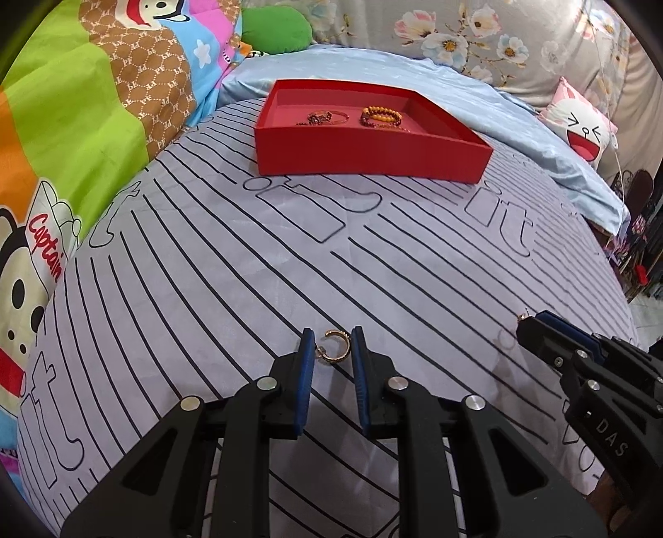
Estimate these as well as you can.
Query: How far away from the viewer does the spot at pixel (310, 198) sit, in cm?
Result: 20.2
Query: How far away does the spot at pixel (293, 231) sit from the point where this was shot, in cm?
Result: 17.9
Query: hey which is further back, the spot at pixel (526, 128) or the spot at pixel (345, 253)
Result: spot at pixel (526, 128)
